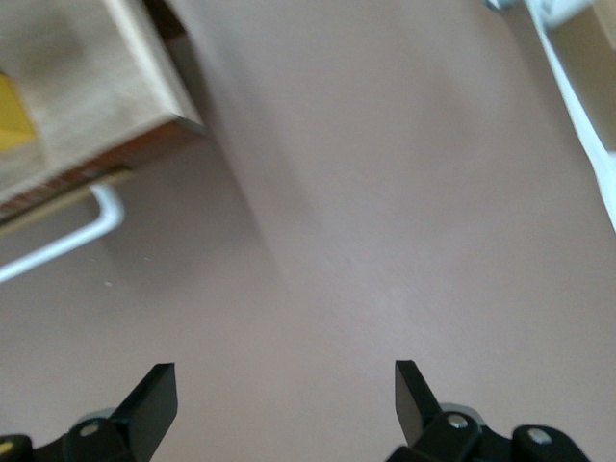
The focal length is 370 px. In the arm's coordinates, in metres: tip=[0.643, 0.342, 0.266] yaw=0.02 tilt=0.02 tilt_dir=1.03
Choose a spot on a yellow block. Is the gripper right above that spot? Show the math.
Yellow block: at (15, 127)
Going straight down, the gripper lands at: (296, 260)
Gap right in the image: about -0.206 m
Gap up in the image: about 0.130 m
Image right, in the arm's axes = (cos(yaw), sin(yaw)) = (cos(0.02), sin(0.02)) = (1.000, 0.020)
Image up, in the arm's axes = (-sin(yaw), cos(yaw)) = (-0.020, 1.000)
Move = gap right * image right + gap up * image up = -0.206 * (1.000, 0.020) + 0.130 * (-0.020, 1.000) = (-0.209, 0.126) m
Goal = tip + move = (0.643, 0.342) + (-0.209, 0.126) = (0.434, 0.468) m
Distance to move = sqrt((-0.209)^2 + 0.126^2) = 0.244 m
Lined up (within 0.02 m)? 0.244 >= 0.02, so no
